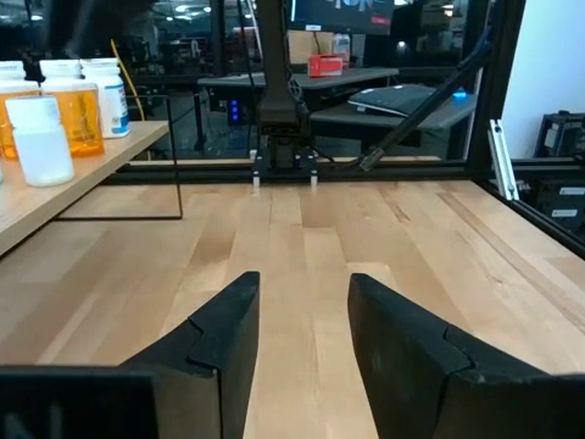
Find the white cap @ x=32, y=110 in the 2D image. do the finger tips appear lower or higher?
lower

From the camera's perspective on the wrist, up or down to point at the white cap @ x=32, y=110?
up

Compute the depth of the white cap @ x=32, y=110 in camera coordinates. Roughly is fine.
approximately 27 cm

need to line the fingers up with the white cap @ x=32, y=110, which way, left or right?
left

